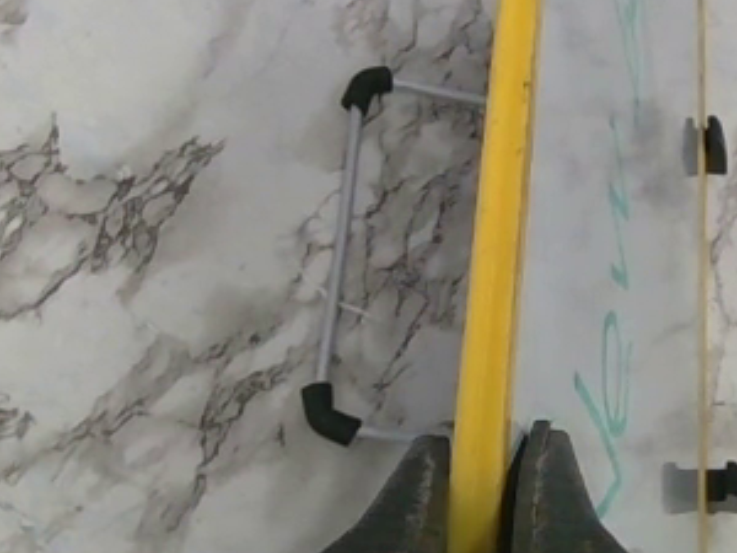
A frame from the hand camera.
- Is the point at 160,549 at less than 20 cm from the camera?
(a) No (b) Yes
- (a) No
